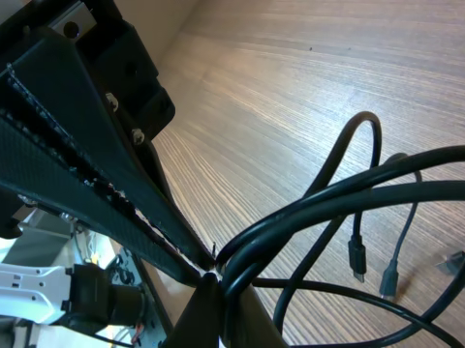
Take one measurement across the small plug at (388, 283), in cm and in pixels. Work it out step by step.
Physical size ~ 4.0 cm
Endpoints: (386, 299), (392, 260)
Apparent size = sqrt((392 - 386)**2 + (299 - 260)**2) = 39 px
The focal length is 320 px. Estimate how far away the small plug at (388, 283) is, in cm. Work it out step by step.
Distance from the camera = focal length * physical size / apparent size = 320 * 4.0 / 39 = 32.8 cm
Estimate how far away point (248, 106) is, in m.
0.573
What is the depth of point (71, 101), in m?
0.088
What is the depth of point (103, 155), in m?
0.089
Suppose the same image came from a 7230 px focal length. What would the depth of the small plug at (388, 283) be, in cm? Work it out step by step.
Distance from the camera = focal length * physical size / apparent size = 7230 * 4.0 / 39 = 741.5 cm
